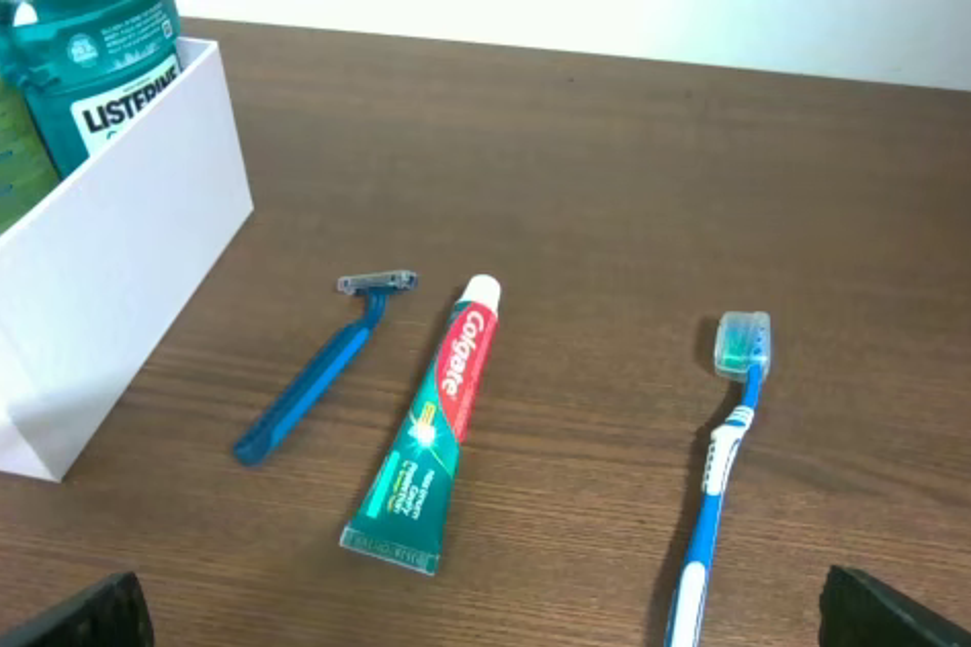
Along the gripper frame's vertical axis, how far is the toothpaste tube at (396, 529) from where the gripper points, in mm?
80 down
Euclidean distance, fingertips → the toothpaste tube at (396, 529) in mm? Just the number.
147
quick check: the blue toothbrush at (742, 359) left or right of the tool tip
right
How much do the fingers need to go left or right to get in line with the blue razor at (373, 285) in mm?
50 to the left
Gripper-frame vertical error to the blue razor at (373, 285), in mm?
31 down
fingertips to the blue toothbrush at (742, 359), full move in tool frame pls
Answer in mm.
123 to the right, 51 down and 204 forward
